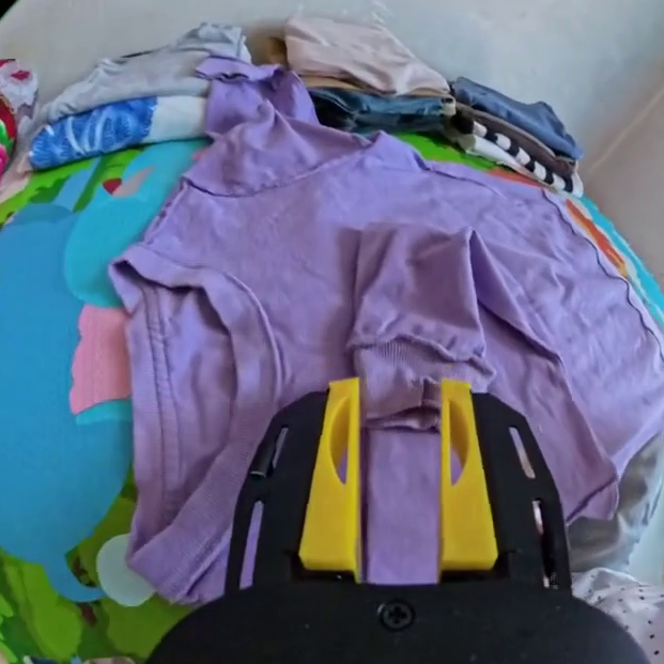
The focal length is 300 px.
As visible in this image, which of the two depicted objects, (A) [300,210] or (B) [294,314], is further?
(A) [300,210]

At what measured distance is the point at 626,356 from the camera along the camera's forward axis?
1.229ft

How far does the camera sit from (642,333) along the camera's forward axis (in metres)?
0.417

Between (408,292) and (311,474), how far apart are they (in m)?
0.259

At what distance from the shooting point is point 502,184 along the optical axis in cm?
60.4

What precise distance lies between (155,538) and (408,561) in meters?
0.184

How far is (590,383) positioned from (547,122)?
93.6cm

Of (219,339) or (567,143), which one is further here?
(567,143)

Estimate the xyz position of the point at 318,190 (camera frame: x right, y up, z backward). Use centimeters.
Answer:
(-2.6, 19.6, -40.5)

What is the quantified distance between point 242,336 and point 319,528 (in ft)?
0.741

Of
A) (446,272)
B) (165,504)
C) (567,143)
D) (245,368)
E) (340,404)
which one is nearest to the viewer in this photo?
(340,404)

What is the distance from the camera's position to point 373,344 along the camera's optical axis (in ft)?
0.871

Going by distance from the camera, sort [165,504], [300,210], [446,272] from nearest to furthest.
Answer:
[165,504] < [446,272] < [300,210]

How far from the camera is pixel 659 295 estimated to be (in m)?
0.576

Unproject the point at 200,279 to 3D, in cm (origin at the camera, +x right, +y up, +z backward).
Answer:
(-12.5, 5.1, -27.7)

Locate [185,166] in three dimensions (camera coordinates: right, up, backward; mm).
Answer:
(-249, 271, -441)

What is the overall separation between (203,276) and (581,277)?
2.052ft

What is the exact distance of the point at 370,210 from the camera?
0.404 meters

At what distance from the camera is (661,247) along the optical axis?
42.54 inches

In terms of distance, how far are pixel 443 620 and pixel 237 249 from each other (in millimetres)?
355

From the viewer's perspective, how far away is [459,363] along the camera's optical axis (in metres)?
0.257

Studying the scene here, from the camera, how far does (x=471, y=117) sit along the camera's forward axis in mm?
650

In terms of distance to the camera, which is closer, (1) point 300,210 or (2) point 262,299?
(2) point 262,299
